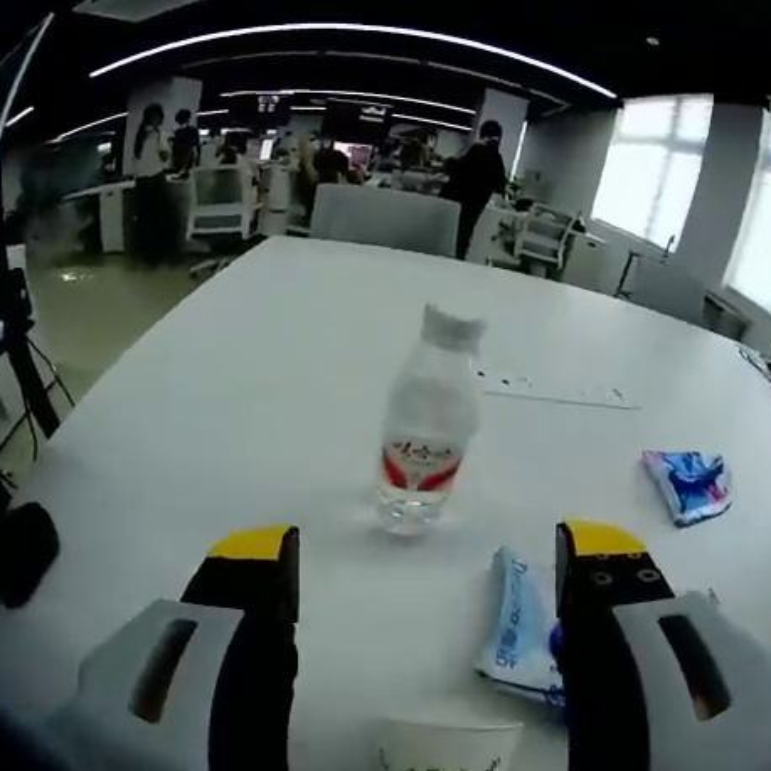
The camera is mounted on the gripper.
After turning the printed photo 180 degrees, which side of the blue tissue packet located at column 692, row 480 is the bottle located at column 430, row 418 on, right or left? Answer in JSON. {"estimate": "right"}
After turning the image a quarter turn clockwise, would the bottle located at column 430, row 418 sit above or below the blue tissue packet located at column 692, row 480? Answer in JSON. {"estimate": "above"}
